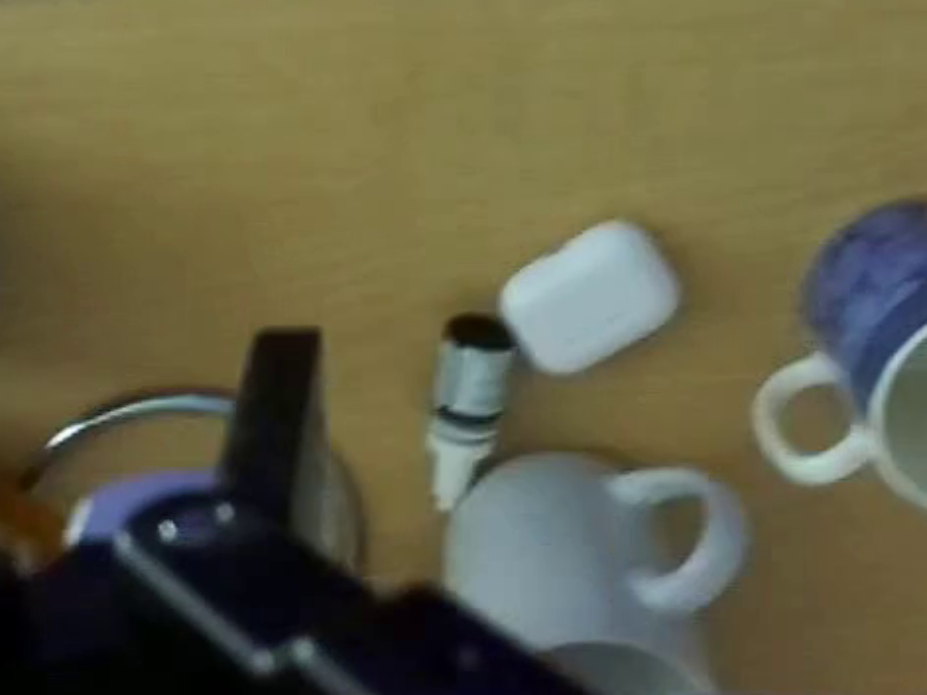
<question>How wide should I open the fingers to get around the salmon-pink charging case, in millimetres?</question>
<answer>There isn't a salmon-pink charging case in this view.</answer>
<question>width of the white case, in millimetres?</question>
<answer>44 millimetres</answer>
